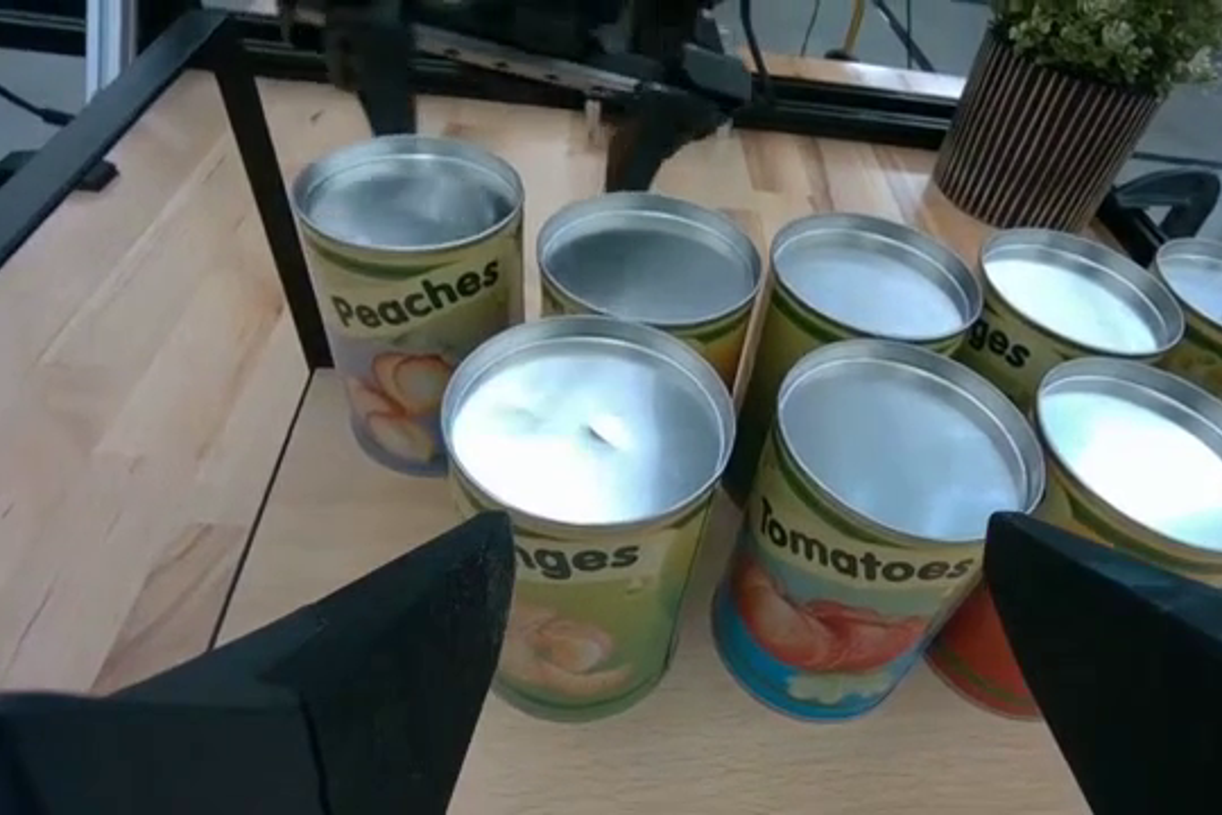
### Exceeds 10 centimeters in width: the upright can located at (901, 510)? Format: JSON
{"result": false}

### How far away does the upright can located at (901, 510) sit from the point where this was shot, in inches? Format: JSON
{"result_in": 6.8}

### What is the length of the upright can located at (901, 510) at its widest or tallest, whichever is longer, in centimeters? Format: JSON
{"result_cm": 11.9}

